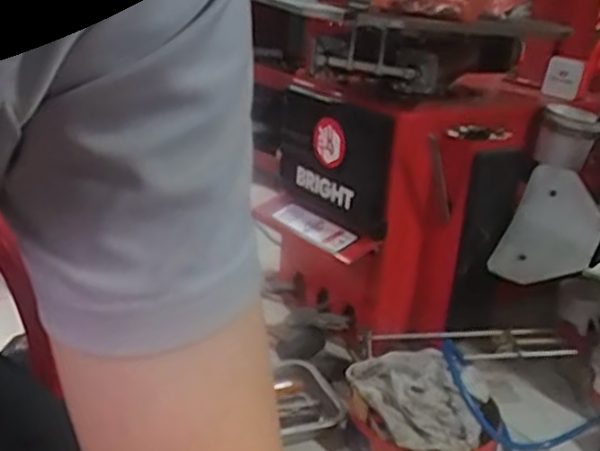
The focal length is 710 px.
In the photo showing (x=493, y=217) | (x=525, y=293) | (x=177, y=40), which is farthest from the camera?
(x=525, y=293)

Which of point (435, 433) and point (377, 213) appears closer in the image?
point (435, 433)

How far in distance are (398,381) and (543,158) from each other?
53.7 cm

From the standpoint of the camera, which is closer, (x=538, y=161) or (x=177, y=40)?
(x=177, y=40)

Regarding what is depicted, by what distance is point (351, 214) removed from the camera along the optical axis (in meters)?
1.335

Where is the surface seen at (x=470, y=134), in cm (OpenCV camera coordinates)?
(31.0, -16.6, 126.7)

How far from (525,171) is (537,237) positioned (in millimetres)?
138

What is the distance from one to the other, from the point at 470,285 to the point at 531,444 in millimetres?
300

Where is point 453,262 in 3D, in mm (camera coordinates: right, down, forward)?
(286, 69, 1294)

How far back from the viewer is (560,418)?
1232mm

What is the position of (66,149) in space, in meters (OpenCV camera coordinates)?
(-0.075, -0.024, 0.231)

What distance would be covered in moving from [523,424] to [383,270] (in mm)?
375

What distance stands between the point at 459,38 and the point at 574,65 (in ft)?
0.856

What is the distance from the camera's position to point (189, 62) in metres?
0.231

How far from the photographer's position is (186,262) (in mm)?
251

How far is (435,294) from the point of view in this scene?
4.344 ft

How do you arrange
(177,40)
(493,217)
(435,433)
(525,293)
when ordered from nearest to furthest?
(177,40) < (435,433) < (493,217) < (525,293)

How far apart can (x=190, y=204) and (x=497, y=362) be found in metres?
1.205

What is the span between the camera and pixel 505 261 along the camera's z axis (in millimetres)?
1269

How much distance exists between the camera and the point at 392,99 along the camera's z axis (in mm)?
1213

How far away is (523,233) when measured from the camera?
1262 mm

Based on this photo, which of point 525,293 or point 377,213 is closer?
point 377,213

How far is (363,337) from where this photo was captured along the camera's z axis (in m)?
1.306
